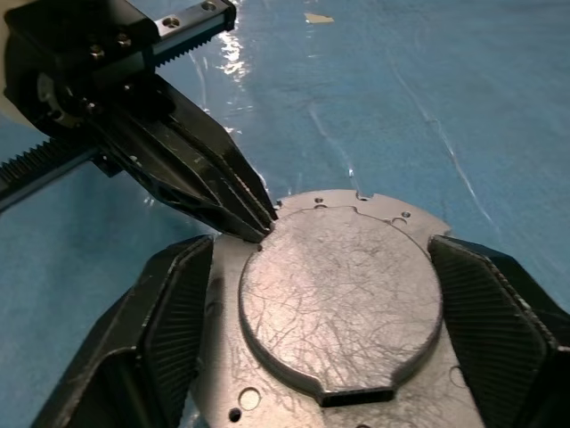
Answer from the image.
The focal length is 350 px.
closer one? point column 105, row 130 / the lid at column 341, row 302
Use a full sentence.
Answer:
Depth-wise, of point column 105, row 130 and the lid at column 341, row 302, the nearer is the lid at column 341, row 302.
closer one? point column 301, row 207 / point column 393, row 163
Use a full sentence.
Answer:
Depth-wise, of point column 301, row 207 and point column 393, row 163, the nearer is point column 301, row 207.
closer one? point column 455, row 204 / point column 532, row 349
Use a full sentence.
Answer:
Depth-wise, of point column 455, row 204 and point column 532, row 349, the nearer is point column 532, row 349.
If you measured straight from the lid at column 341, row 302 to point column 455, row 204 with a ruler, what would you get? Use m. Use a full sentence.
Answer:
The distance separating the lid at column 341, row 302 and point column 455, row 204 is roughly 0.117 metres.
